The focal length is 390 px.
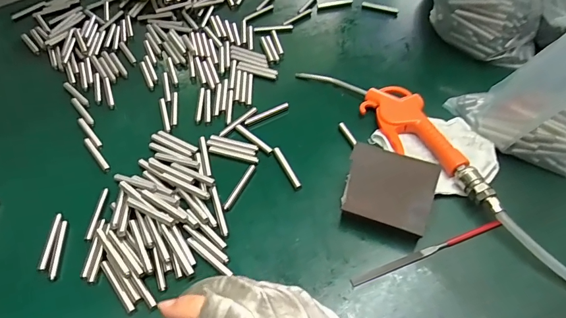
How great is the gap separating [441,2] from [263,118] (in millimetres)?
284

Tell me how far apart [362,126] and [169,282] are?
0.879ft

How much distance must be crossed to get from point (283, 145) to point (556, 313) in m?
0.294

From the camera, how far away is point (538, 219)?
0.417m

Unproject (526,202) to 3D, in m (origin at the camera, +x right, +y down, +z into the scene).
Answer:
(0.260, 0.046, 0.423)

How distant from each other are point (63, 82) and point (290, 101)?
12.26 inches

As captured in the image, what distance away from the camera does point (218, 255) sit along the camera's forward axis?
35.9 centimetres

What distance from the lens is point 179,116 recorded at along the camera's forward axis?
476 mm

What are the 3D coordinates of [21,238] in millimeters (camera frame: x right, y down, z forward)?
(-253, 76, 377)

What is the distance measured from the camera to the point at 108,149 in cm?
44.7

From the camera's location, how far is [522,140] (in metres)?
0.398

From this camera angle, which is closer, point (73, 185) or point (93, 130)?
point (73, 185)

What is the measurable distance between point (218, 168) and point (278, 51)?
0.216 metres

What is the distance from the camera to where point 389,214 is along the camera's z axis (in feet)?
1.161

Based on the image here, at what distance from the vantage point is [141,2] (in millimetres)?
640

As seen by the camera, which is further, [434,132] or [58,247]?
[434,132]

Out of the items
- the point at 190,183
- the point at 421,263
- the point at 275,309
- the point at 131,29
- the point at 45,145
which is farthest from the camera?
the point at 131,29

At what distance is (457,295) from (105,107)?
447mm

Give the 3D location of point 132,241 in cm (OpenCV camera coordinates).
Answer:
(-14.0, 7.6, 36.3)

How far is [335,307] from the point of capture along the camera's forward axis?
33.4 centimetres

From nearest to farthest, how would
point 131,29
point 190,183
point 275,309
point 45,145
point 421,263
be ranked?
point 275,309 < point 421,263 < point 190,183 < point 45,145 < point 131,29

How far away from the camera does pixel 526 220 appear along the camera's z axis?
0.425m
